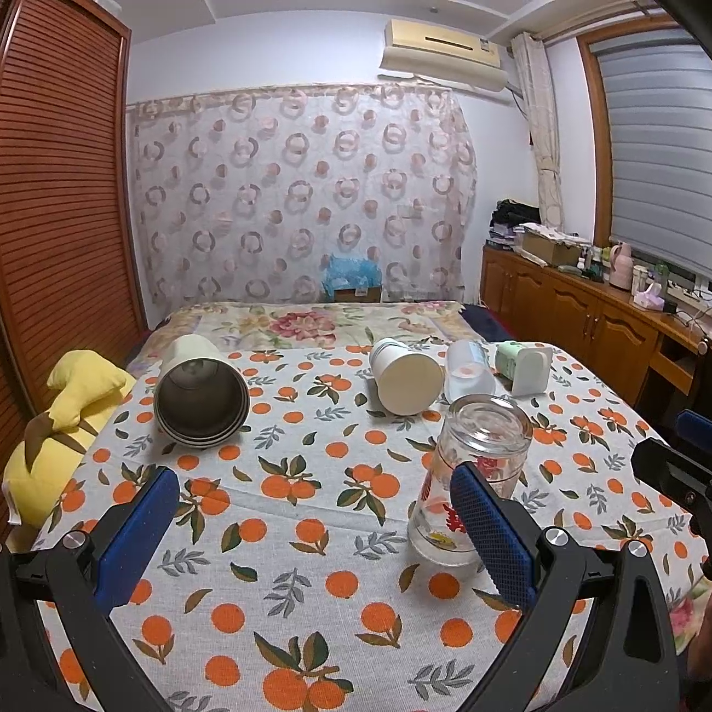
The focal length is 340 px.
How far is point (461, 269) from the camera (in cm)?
220.9
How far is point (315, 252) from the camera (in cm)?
212.5
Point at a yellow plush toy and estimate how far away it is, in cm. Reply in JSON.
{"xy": [64, 422], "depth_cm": 44.0}
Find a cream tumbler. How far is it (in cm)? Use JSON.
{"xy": [201, 389], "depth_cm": 33.5}
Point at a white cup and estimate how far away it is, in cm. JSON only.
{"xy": [407, 375], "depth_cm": 32.9}
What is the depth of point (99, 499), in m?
0.240
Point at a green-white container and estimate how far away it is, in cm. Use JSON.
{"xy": [524, 367], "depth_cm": 35.4}
